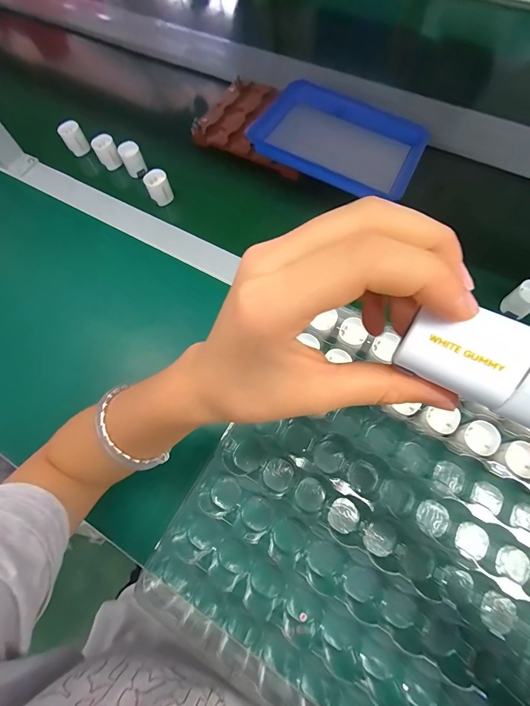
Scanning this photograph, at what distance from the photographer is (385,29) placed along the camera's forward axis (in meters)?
0.86

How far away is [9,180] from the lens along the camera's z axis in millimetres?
502

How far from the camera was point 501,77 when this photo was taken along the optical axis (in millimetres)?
978

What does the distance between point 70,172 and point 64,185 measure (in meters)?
0.02

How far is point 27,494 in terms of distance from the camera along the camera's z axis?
0.24 metres

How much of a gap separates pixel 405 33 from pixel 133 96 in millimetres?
1259

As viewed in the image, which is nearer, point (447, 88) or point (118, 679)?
point (118, 679)

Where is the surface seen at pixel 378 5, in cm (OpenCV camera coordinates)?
(28.0, -85.2, 82.3)

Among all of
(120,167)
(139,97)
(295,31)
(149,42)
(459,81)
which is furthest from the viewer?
(139,97)

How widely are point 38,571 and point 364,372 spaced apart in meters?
0.25

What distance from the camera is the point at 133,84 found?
1522 millimetres

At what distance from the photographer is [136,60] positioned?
1448mm

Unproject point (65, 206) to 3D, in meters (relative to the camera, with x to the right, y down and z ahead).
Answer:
(-0.339, -0.249, 0.571)

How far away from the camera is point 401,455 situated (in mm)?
328

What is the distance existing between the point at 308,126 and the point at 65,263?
1.635 ft

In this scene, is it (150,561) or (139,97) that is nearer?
(150,561)

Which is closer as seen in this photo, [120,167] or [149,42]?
[120,167]

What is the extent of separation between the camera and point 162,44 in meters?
1.36

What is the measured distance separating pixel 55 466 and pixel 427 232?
31.6 centimetres

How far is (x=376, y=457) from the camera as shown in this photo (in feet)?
1.09

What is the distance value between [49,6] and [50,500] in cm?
172.0

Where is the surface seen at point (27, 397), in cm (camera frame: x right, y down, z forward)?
(-50.2, 9.5, 70.9)

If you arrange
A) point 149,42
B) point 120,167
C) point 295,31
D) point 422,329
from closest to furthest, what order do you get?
1. point 422,329
2. point 120,167
3. point 295,31
4. point 149,42
